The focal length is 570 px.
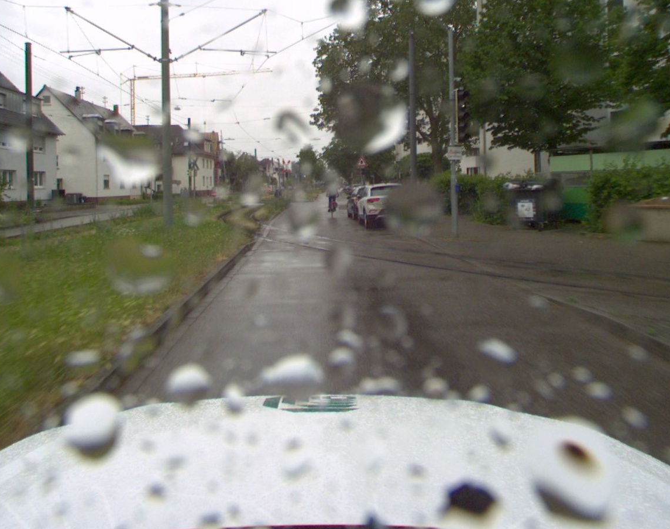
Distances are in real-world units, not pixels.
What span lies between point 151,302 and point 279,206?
26.3m

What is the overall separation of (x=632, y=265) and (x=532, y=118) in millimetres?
10660

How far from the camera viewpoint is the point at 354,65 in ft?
136

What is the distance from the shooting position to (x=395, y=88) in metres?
38.9

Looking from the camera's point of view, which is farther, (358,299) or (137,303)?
(358,299)

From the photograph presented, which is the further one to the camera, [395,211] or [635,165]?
[395,211]

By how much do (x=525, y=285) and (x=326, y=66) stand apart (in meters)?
35.4

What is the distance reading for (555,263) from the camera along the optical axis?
10.4 meters

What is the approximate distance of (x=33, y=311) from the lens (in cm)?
532

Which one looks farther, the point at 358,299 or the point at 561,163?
the point at 561,163

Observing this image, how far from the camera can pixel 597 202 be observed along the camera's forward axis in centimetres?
1456

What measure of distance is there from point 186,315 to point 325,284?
2.45 m

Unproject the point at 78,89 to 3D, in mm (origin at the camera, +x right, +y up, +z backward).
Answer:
(-27832, 18571, -57704)

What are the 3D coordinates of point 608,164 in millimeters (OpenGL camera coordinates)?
(7860, 2922, -16634)

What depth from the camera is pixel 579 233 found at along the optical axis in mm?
14706

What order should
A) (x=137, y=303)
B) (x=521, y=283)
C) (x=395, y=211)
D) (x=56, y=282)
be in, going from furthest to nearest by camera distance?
(x=395, y=211) → (x=521, y=283) → (x=56, y=282) → (x=137, y=303)

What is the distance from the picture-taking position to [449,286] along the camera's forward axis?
27.8ft

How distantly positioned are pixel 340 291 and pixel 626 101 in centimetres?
1255

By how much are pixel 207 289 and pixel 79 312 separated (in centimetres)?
327

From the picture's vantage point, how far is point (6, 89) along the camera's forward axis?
123 feet

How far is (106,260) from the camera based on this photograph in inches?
326

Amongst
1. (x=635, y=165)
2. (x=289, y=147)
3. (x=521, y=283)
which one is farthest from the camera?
(x=289, y=147)

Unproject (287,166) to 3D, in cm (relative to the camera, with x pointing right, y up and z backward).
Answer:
(-484, 966, -5533)
